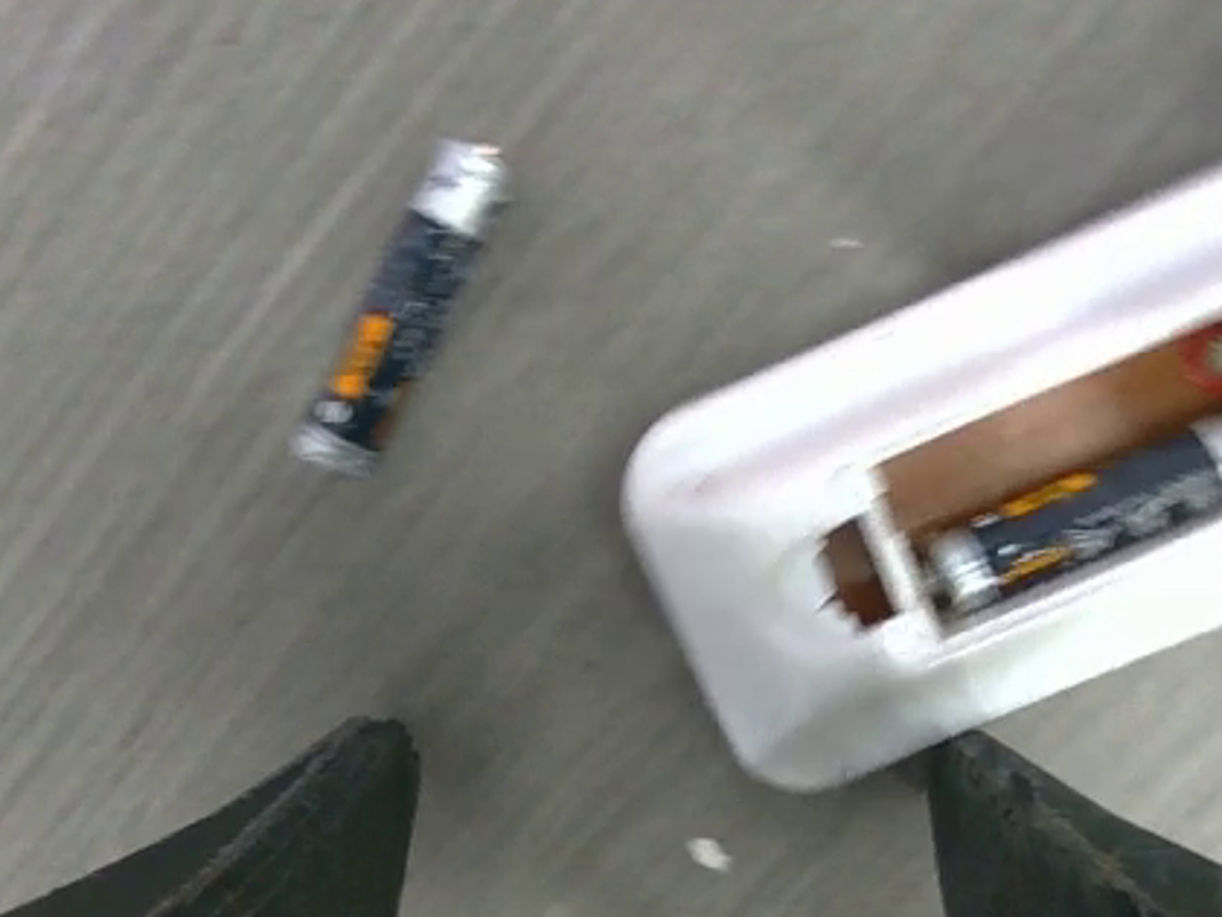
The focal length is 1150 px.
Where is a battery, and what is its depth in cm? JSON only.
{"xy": [452, 213], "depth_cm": 13.2}
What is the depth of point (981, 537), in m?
0.137
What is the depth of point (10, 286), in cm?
14.4
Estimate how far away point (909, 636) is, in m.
0.141
